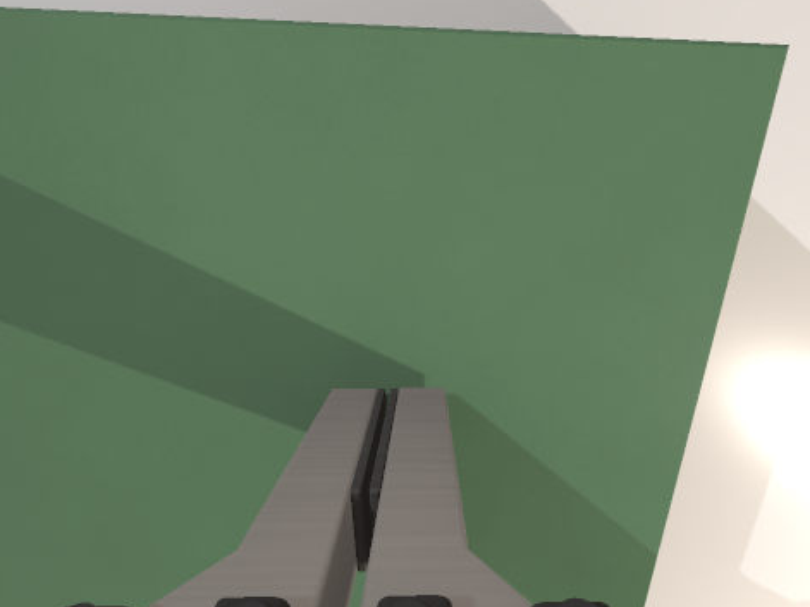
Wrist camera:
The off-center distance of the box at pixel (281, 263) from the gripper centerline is 0.019 meters to the left.
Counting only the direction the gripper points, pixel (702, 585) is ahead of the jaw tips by 0.050 meters.
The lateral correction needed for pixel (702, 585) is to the right.
